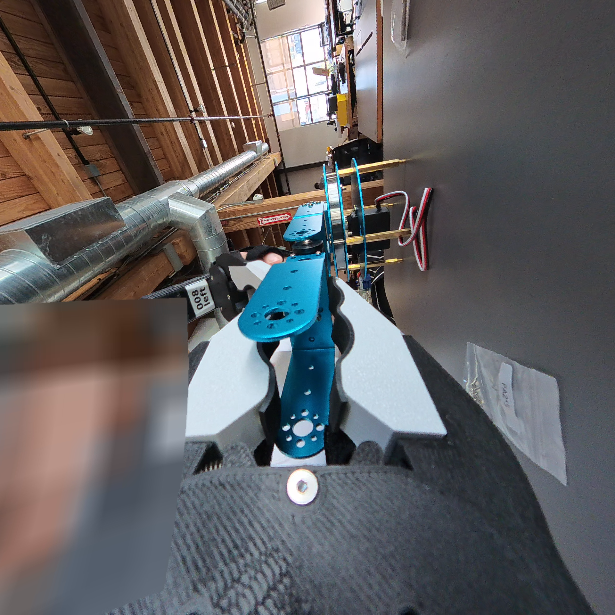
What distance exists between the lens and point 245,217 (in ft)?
11.280

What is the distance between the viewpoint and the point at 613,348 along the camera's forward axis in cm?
7.0

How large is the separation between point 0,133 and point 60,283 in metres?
1.381

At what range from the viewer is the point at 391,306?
1.323 ft

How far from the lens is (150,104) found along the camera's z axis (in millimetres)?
3410

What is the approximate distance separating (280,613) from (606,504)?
0.337 ft

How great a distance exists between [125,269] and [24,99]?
1.264 m

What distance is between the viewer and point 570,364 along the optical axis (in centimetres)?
8.5

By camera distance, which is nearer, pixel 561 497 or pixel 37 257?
pixel 561 497

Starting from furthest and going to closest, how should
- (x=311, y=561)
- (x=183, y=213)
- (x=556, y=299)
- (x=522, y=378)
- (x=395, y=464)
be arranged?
1. (x=183, y=213)
2. (x=522, y=378)
3. (x=556, y=299)
4. (x=395, y=464)
5. (x=311, y=561)

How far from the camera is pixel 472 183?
131 millimetres

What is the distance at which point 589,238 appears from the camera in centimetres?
7.3

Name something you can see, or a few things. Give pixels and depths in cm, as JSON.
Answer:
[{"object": "blue perforated bracket", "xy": [309, 382], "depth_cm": 12.2}]

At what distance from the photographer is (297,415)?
0.109 m

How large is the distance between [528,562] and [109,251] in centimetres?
235.3

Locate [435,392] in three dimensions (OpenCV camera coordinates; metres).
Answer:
(0.036, 0.024, 0.073)

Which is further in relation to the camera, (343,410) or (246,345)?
(246,345)

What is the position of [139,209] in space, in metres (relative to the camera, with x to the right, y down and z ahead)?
(-1.443, -0.845, 2.220)
